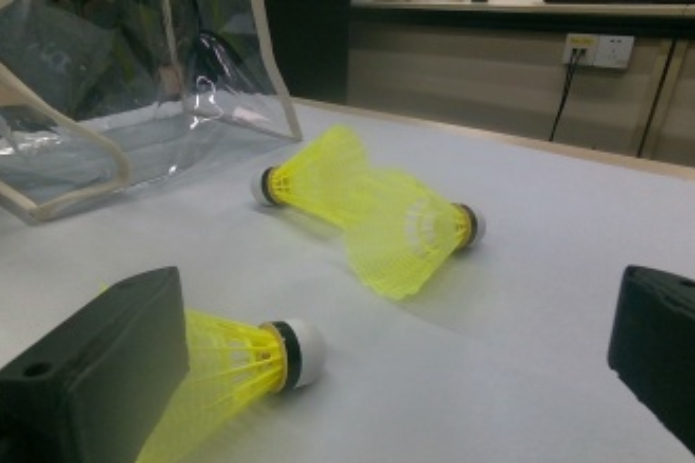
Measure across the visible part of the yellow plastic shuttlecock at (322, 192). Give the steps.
True span ≈ 5.4 cm
Edge pixels: (298, 154), (342, 223)
Span in pixels = sqrt((342 - 298)^2 + (223 - 154)^2) = 82 px
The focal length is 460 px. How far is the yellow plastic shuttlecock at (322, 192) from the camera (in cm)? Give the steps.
Depth = focal length * true span / span in pixels = 460 * 5.4 / 82 = 30.3 cm
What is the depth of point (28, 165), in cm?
39.6
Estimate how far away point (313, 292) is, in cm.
23.8
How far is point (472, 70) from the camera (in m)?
1.48
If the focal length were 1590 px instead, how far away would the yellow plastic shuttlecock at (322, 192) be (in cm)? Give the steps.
Depth = focal length * true span / span in pixels = 1590 * 5.4 / 82 = 104.7 cm
